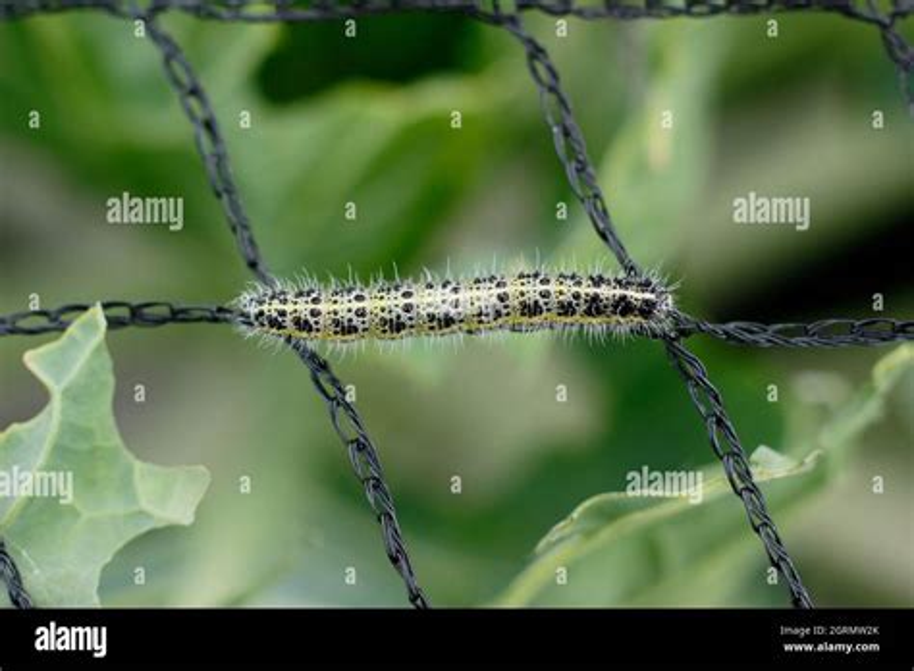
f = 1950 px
Say how far the caterpillar body segment at x=459, y=305 is from the point at x=791, y=417. In cm, please.
approx. 3.0 cm
What depth does the camera see the point at x=791, y=417 at? In cm, please.
approx. 15.7 cm
Compute the norm of the vector from the point at x=29, y=222 to the point at x=103, y=288. In cm, please.
approx. 0.9 cm
Can you tell how far the caterpillar body segment is from the camera? In cm, please.
approx. 16.7 cm
How far from the camera would you say the point at x=29, y=222 is? In cm, please.
approx. 16.5 cm
Estimate depth: the point at x=793, y=31. In cm, please.
approx. 17.0 cm
